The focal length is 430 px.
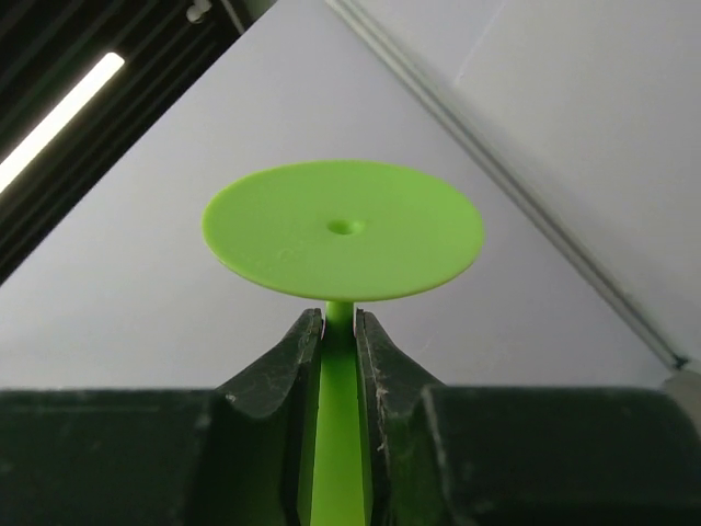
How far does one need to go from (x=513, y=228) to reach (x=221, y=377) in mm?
590

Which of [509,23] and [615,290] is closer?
[509,23]

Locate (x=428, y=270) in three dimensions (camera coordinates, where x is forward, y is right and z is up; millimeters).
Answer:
(100, 20, -1)

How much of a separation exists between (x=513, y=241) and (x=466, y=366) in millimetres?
238

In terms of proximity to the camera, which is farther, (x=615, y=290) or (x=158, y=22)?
(x=158, y=22)

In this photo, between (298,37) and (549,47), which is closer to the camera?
(549,47)

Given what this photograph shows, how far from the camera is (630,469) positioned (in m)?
0.03

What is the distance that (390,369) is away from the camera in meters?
0.09

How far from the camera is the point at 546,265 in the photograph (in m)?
0.75

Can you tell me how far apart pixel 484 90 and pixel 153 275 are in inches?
25.10

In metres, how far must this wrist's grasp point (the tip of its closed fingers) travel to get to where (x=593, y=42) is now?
0.39

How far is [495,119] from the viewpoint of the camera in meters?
0.64

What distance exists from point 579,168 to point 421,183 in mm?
522

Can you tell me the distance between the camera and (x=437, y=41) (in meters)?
0.60

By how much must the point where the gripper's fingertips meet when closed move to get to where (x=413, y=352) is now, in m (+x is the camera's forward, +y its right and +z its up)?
(0.631, 0.127, -0.135)

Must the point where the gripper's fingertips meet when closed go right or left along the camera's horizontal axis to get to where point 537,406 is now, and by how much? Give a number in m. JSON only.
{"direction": "right", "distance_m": 0.017}

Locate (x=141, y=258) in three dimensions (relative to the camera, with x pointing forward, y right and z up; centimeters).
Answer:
(78.9, -37.4, 1.8)

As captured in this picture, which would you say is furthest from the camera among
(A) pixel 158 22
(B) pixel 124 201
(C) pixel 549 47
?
(A) pixel 158 22

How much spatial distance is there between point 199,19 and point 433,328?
2363 mm

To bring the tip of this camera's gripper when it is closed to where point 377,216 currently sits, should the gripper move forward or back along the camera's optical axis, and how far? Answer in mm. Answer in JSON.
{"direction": "back", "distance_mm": 35}

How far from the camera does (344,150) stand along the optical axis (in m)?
0.75

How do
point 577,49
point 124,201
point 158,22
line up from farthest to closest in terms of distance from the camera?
point 158,22
point 124,201
point 577,49

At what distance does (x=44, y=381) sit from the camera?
82.3 centimetres

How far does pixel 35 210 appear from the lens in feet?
7.98

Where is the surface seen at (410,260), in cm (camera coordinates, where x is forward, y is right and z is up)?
(10.2, 1.5, 0.2)

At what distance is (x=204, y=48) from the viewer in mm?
2564

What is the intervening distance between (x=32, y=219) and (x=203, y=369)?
2.32 meters
